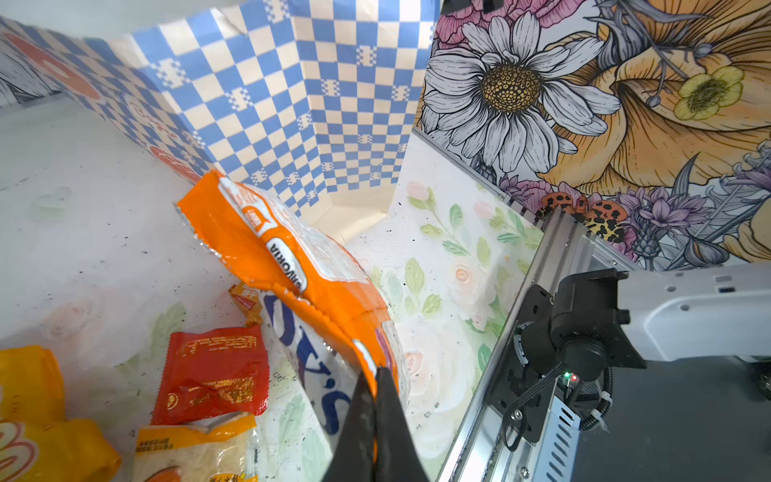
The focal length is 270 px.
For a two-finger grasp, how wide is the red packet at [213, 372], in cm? I'd estimate 9.9 cm.
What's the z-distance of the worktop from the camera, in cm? About 34.8 cm from the camera.
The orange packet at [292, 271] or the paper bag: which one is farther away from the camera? Looks like the paper bag.
